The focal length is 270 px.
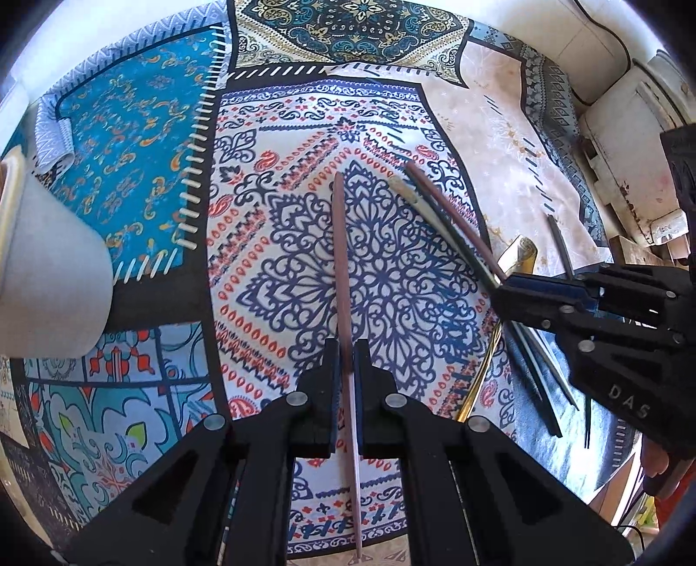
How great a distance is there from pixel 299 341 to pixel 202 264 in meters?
0.065

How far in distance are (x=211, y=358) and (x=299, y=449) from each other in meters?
0.074

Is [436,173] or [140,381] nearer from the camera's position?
[140,381]

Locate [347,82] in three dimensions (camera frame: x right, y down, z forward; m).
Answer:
(-0.001, -0.162, 0.175)

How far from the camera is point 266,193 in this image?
141mm

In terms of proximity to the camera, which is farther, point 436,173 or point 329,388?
point 436,173

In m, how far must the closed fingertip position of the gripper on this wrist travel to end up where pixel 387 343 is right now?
0.021

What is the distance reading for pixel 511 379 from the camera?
0.470 ft

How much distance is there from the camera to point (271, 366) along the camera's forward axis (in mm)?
121

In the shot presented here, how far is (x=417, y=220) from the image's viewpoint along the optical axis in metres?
0.156

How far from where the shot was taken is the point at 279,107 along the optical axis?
15.8 centimetres

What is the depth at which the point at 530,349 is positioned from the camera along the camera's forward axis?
148 millimetres

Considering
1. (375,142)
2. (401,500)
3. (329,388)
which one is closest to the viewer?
(329,388)

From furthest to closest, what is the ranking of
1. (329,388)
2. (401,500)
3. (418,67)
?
1. (418,67)
2. (401,500)
3. (329,388)

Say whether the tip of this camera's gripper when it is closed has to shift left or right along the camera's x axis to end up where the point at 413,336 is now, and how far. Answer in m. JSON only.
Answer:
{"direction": "right", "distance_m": 0.035}

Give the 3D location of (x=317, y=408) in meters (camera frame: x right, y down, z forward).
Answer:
(-0.010, 0.041, 0.078)

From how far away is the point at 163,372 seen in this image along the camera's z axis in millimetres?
108

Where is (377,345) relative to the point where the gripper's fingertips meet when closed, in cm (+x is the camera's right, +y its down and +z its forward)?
(1.5, -0.2, 0.3)

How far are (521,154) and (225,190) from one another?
0.835ft

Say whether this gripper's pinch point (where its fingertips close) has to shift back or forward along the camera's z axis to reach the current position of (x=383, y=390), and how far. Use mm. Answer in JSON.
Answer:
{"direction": "back", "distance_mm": 44}

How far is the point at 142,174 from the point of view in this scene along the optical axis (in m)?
0.128

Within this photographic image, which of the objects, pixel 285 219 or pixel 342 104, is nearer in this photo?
pixel 285 219

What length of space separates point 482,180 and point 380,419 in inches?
7.06

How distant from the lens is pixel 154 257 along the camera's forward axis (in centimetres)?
12.0

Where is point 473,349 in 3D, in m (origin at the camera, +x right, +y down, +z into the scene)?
(0.074, 0.041, 0.143)

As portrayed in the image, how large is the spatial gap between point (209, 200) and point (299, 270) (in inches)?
2.66

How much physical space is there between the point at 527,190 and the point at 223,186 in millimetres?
236
